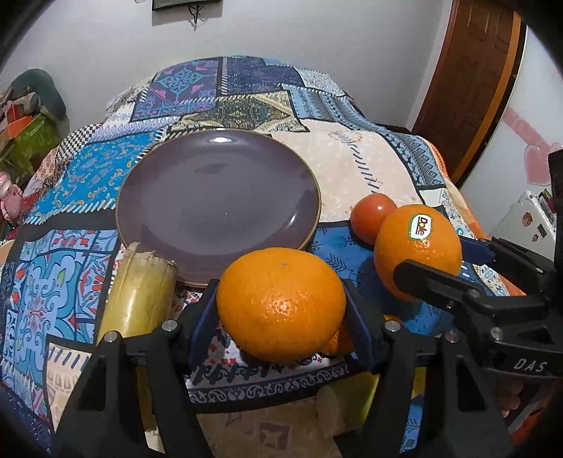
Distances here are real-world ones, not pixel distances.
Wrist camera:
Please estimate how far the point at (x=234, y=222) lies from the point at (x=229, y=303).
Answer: About 10.8 cm
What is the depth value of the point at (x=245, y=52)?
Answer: About 101.4 cm
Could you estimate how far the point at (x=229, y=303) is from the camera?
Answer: About 8.7 cm
